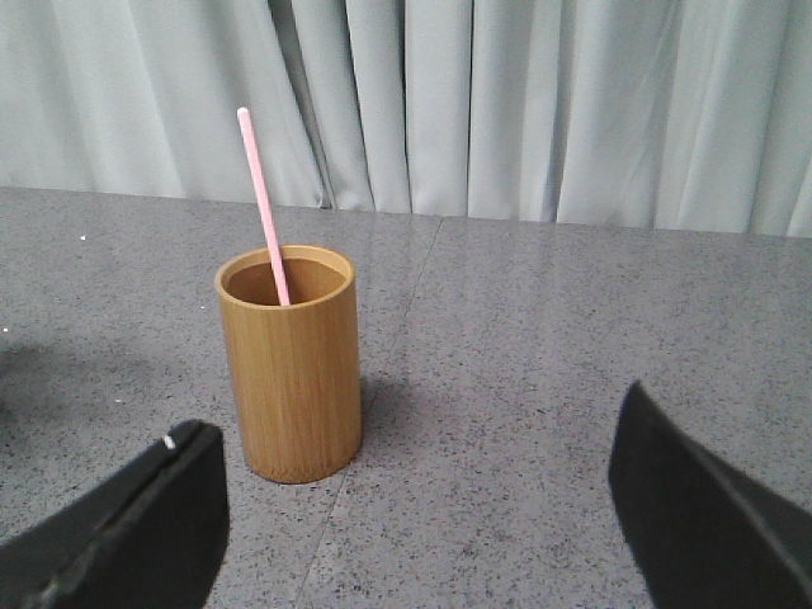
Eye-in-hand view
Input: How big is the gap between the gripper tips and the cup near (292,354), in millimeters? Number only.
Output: 242
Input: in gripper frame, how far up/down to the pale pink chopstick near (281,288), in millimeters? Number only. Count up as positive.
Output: -64
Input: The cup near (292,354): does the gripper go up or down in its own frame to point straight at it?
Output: down
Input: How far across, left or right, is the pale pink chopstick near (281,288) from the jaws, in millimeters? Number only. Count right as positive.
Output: -80
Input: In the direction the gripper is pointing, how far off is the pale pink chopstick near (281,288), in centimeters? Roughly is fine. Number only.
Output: 26
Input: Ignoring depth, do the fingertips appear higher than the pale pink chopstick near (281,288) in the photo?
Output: no
